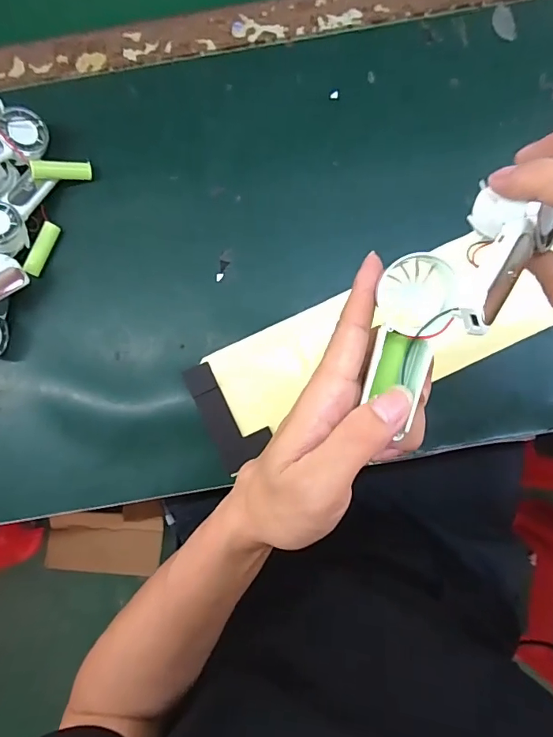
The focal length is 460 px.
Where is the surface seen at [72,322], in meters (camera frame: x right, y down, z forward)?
(-0.192, -0.043, 0.431)

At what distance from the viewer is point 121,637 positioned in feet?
1.07

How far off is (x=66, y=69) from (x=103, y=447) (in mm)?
357

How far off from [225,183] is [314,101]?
4.46 inches

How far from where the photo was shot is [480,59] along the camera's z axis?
16.81 inches

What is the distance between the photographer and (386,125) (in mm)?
422

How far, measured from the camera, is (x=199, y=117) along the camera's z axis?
0.44 meters

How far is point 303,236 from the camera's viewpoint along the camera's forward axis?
0.42m

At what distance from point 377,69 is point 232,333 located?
281 millimetres

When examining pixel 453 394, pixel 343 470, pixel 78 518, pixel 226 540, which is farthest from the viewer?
pixel 78 518

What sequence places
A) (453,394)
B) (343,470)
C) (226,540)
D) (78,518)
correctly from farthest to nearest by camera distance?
(78,518)
(453,394)
(226,540)
(343,470)

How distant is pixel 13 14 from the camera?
0.52m

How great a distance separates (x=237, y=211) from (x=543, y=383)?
0.31m

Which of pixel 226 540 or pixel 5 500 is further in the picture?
pixel 5 500

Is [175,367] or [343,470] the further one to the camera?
[175,367]

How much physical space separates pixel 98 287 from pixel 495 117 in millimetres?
393

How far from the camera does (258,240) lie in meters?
0.43

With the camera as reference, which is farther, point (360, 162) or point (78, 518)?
point (78, 518)

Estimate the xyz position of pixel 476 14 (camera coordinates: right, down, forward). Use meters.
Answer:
(0.188, -0.332, 0.435)

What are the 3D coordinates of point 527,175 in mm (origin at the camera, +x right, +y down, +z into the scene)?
(107, -82, 196)

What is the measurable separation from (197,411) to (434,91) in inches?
14.29

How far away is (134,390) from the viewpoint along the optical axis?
0.41 meters

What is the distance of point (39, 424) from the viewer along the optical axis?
1.398ft
